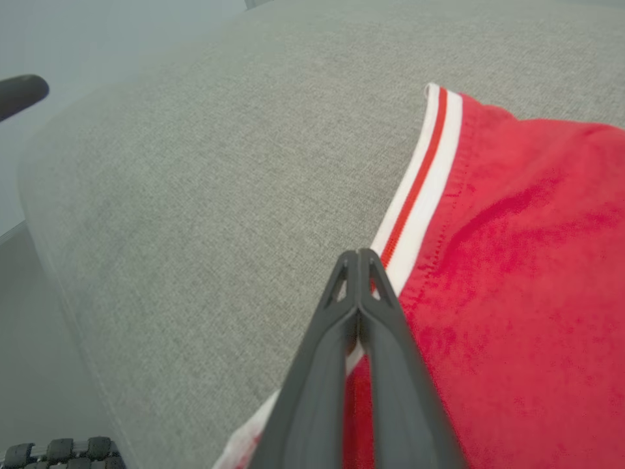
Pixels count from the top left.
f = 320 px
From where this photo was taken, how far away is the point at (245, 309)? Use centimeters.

Its depth is about 14.2 centimeters.

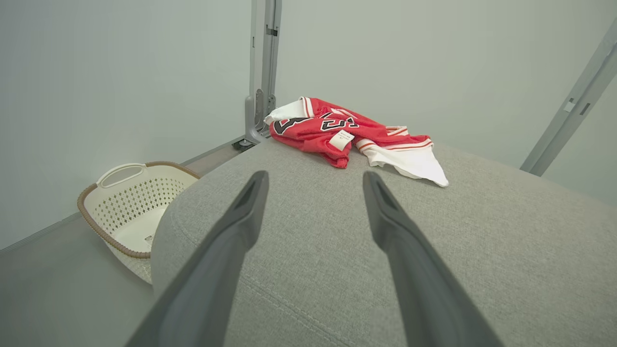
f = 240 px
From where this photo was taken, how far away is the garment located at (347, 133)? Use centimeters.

Its depth is about 36.9 centimeters.

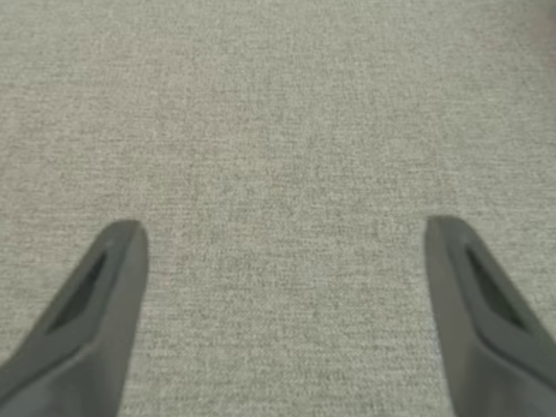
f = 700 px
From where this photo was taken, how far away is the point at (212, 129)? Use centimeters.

Its depth is about 24.6 centimeters.

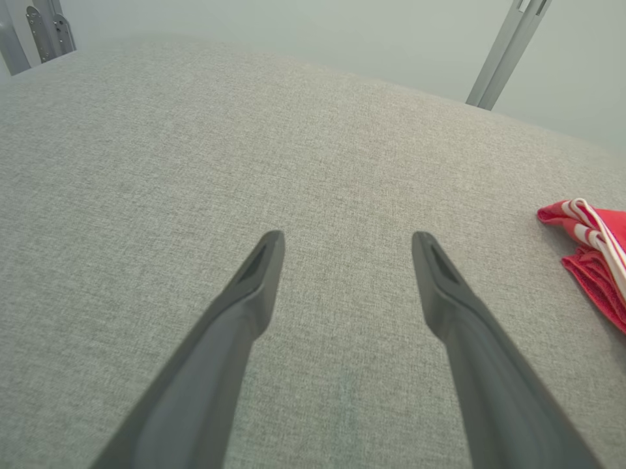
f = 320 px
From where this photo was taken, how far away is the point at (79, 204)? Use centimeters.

Its depth is about 18.3 centimeters.

